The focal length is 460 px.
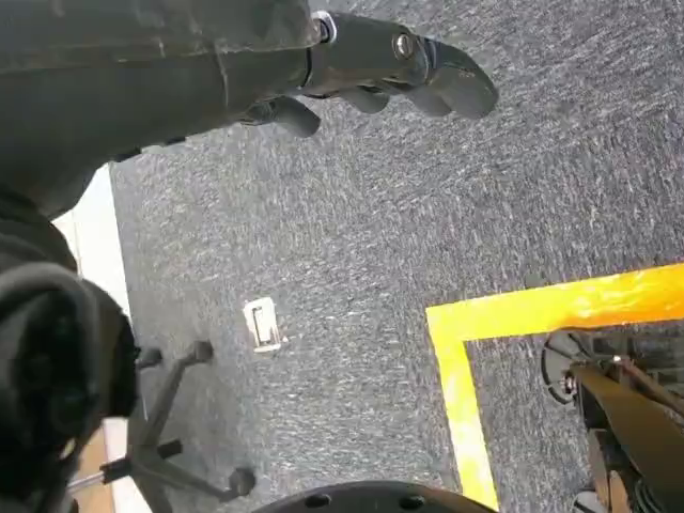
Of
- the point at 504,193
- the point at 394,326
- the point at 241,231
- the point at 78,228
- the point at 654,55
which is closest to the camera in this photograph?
the point at 654,55

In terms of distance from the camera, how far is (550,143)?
0.53m

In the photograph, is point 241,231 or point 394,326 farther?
point 241,231

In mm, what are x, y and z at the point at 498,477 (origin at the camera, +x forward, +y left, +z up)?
(632, -224, -317)

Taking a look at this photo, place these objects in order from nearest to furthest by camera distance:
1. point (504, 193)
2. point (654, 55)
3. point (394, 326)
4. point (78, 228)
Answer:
point (654, 55)
point (504, 193)
point (394, 326)
point (78, 228)

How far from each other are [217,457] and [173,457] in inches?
8.74

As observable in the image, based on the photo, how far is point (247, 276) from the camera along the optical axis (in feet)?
3.39

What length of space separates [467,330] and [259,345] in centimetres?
53.4

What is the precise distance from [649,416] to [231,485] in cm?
103.5

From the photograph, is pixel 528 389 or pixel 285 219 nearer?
pixel 528 389

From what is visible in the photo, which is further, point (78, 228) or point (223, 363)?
point (78, 228)

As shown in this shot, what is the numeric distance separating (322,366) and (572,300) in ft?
1.64

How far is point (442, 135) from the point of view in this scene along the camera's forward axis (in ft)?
2.10

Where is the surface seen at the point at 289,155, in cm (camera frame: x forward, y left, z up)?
(89.2, 9.9, 19.3)

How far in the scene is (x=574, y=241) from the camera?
0.52m

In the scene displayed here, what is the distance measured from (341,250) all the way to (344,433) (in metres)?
0.35

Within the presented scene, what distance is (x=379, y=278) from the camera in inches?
29.74

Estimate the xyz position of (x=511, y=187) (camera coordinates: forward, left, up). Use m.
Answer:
(0.573, -0.219, 0.089)

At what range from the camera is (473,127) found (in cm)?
60.3

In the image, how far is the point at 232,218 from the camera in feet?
3.45

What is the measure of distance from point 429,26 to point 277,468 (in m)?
0.92

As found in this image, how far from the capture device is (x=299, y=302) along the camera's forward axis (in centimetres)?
91.6

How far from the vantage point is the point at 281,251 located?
3.074 ft
